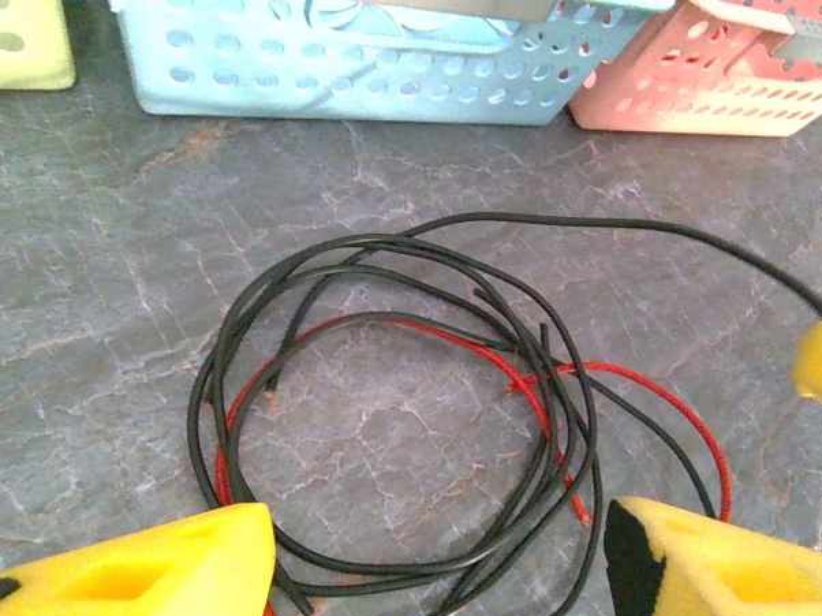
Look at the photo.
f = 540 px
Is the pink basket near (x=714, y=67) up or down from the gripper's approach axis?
Up
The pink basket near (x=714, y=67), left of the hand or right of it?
Right
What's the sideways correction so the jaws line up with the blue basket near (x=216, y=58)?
7.6 cm to the left
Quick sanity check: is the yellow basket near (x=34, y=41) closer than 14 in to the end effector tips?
Yes
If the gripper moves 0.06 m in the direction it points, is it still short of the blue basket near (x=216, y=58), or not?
Yes
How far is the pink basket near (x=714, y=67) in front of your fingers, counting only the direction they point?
22.0 cm
